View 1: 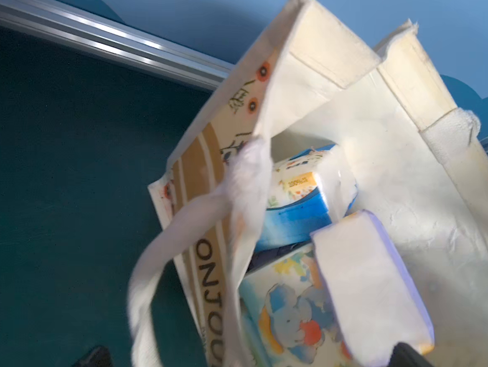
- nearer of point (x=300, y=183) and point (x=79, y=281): point (x=300, y=183)
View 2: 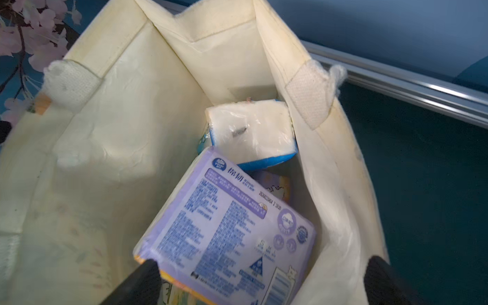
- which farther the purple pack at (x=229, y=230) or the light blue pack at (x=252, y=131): the light blue pack
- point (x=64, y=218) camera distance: 8.8 inches
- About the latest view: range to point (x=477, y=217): 12.7 inches
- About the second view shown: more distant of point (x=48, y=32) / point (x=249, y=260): point (x=48, y=32)
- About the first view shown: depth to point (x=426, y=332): 7.3 inches
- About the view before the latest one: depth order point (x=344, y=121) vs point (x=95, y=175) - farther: point (x=95, y=175)
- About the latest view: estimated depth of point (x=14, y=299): 7.2 inches
